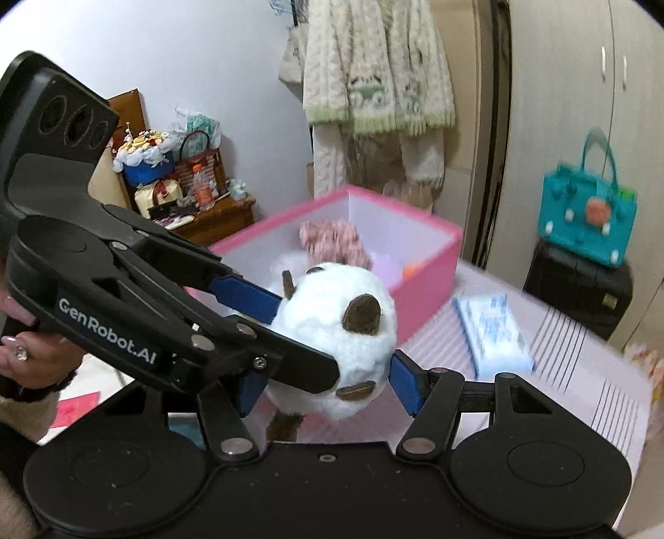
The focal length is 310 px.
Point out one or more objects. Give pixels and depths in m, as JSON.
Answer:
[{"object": "cream sweater", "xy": [378, 75], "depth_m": 0.789}]

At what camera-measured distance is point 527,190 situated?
853 millimetres

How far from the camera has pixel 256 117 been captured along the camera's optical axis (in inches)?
50.63

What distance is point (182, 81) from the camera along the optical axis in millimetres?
995

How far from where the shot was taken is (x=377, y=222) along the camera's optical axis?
0.451m

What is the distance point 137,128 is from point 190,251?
1233mm

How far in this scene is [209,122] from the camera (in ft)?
3.543

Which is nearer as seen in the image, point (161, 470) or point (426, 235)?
point (161, 470)

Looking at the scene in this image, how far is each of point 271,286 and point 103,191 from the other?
995 millimetres

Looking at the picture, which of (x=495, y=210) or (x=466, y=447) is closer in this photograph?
(x=466, y=447)

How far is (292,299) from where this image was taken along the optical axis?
0.134m

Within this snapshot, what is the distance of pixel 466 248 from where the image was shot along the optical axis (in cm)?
133.0

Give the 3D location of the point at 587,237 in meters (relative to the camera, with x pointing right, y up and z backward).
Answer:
(0.725, 0.141, -0.621)

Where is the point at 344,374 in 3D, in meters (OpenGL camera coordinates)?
(0.007, -0.037, -0.128)

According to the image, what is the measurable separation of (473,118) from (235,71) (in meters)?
1.037

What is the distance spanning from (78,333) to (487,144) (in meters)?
1.351

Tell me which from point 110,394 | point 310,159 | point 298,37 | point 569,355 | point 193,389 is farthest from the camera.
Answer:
point 310,159

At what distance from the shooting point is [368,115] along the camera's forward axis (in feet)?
2.824
